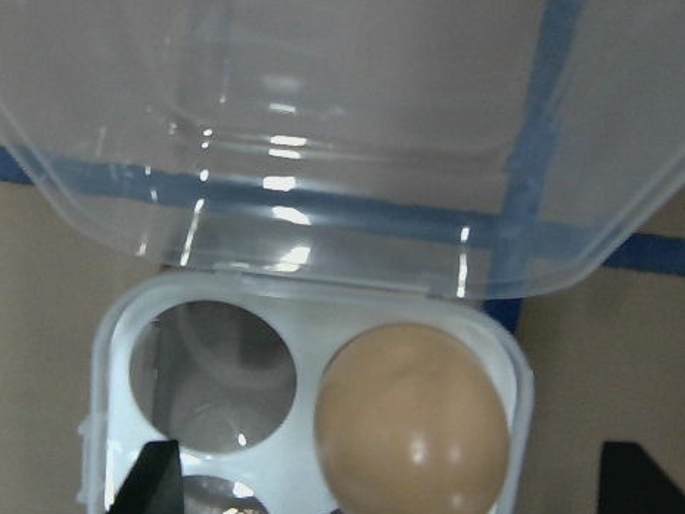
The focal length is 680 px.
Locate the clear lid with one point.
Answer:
[330, 75]

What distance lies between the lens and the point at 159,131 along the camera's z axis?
18.2 centimetres

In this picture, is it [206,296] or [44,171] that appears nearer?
[206,296]

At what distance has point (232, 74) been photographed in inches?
7.00

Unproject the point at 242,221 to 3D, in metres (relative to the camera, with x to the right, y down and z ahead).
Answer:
(-0.028, -0.010, 0.189)

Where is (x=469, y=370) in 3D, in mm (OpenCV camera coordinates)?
(27, 24, 146)

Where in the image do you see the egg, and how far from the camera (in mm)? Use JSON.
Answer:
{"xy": [411, 432], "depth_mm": 135}

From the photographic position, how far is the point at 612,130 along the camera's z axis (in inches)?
7.15

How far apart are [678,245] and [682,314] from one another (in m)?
0.019

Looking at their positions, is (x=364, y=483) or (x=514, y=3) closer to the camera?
(x=364, y=483)

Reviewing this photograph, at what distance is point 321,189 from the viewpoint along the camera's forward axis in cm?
18.5

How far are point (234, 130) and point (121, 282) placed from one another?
5.5cm

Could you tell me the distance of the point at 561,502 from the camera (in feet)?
0.670

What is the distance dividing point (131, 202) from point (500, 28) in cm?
10.9

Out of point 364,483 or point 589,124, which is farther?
point 589,124

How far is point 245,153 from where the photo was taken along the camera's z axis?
18.3 centimetres

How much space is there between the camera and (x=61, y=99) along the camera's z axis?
0.600 ft

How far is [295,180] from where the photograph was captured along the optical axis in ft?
0.605

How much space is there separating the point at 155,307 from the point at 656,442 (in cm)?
14.6
